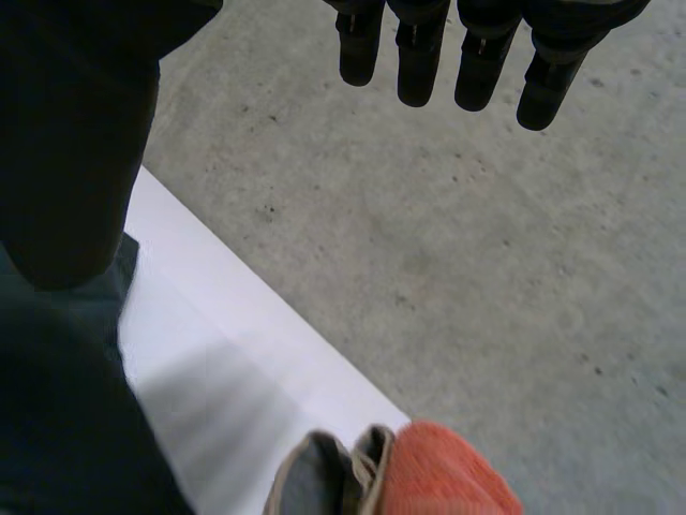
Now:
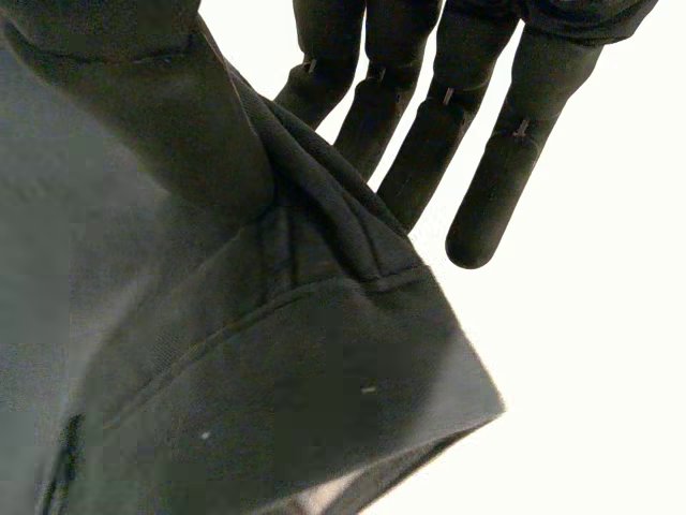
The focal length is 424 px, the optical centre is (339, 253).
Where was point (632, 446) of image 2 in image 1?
[608, 262]
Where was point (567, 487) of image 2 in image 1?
[528, 303]
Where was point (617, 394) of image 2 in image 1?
[606, 204]
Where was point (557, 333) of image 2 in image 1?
[554, 128]
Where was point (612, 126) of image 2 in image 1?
out of view
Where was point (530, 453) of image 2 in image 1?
[495, 264]
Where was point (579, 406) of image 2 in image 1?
[561, 215]
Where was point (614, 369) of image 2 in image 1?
[609, 175]
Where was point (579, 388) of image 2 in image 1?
[565, 195]
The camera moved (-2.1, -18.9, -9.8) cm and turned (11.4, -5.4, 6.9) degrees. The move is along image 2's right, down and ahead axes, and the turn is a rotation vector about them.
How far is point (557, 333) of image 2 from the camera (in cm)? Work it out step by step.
Same point in image 1: (554, 128)
Lens distortion: small
Corrected for the turn = (554, 128) rotated by (-11.4, 5.4, -6.9) degrees = (584, 184)
Disparity in y = 184 - 333 = -149 px
Pixels from centre = 184 - 253 = -69 px
Depth = (focal length * move down - pixels from centre * move ahead) / disparity = (424 * (-18.9) - (-69) * (-9.8)) / (-149) = (-8013.6 - 676.2) / (-149) = -8689.8 / (-149) = 58.3 cm
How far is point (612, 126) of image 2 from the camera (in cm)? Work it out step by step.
Same point in image 1: out of view, so can't triangulate
Estimated depth ≈ 57.4 cm
